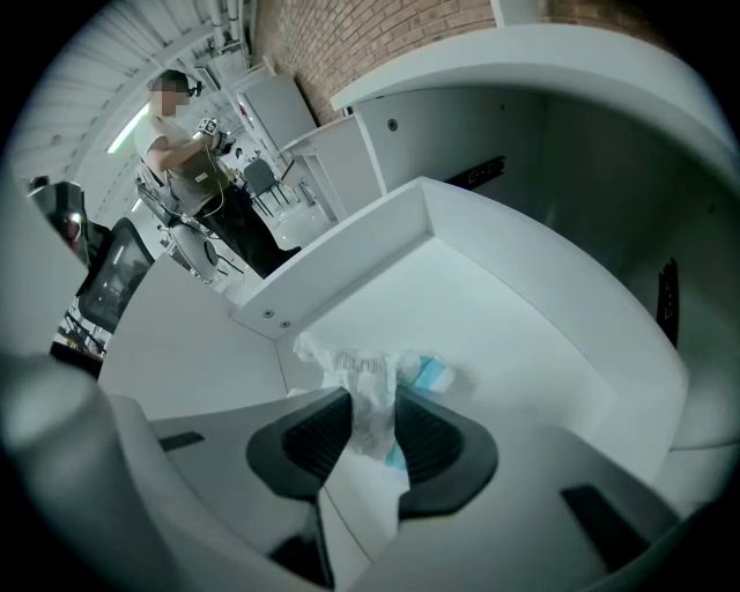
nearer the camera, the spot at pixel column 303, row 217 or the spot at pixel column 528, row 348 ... spot at pixel column 528, row 348
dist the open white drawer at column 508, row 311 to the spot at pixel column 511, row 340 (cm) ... 3.2
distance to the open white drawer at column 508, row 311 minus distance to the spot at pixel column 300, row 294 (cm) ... -5.2
